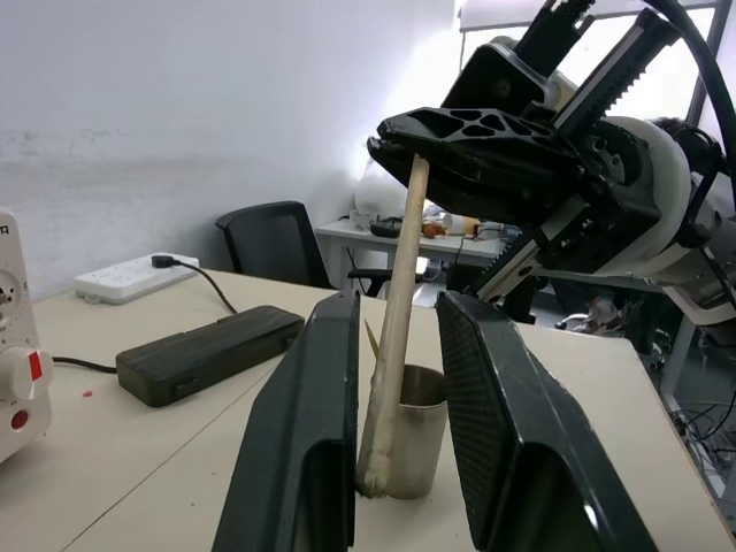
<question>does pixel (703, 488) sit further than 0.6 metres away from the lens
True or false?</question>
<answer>false</answer>
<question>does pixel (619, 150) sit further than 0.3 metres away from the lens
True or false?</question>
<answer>false</answer>
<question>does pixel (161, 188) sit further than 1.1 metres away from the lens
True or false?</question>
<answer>false</answer>
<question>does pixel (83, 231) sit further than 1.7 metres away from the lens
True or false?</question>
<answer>false</answer>
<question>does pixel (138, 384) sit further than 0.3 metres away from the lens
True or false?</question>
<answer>true</answer>
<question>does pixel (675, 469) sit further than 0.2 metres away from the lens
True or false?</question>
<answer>true</answer>
